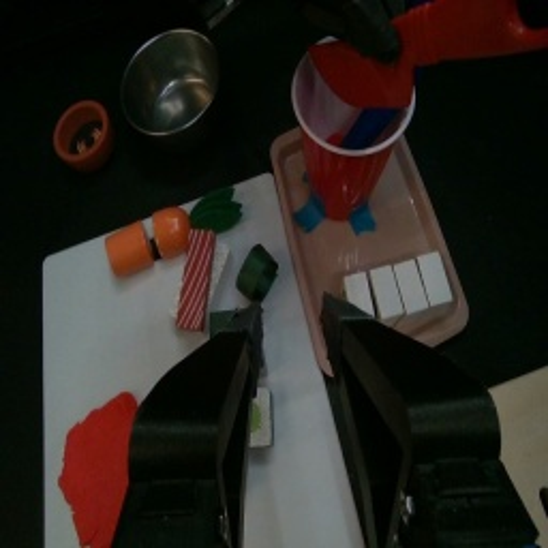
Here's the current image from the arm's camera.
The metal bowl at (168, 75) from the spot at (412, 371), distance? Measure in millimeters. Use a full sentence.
The straight-line distance between the metal bowl at (168, 75) and the spot at (412, 371) is 413 mm.
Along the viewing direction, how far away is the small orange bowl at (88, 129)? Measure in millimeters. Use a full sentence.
The z-distance from the camera to the small orange bowl at (88, 129) is 400 mm.
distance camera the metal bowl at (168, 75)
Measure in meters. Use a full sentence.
From where the picture was taken, the metal bowl at (168, 75) is about 0.406 m away.
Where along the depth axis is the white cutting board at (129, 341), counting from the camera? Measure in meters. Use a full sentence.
Measured from the camera, the white cutting board at (129, 341) is 0.328 m away.
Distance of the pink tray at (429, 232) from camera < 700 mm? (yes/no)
yes
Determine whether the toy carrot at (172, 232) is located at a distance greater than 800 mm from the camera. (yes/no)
no
